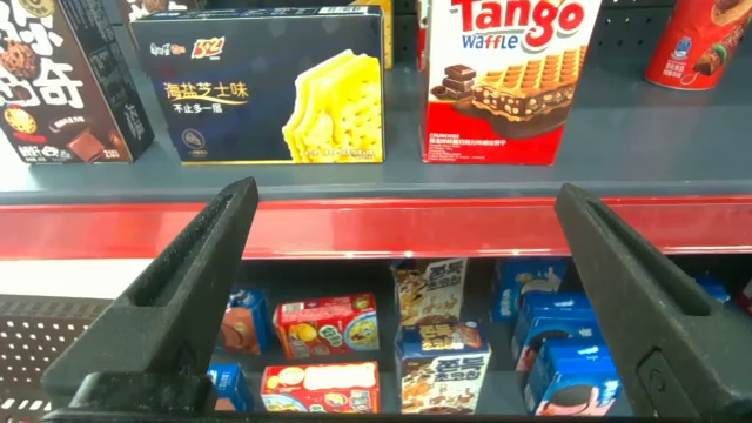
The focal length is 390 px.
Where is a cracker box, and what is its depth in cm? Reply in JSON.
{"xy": [508, 45], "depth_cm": 24.4}
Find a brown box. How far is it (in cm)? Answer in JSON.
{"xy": [74, 121], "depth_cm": 28.9}
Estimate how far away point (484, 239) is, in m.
0.274
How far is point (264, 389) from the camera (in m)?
0.496
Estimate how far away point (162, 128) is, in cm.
35.0
